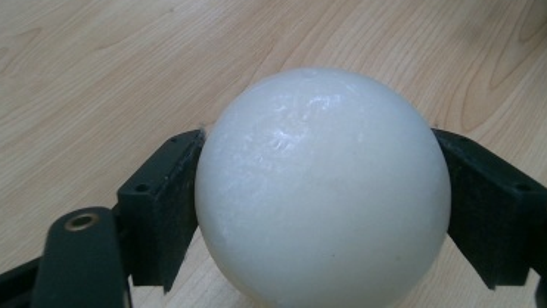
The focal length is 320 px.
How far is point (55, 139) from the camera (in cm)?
19.1
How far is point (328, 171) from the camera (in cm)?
6.8
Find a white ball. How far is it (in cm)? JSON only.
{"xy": [323, 187], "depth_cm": 6.8}
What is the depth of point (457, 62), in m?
0.21
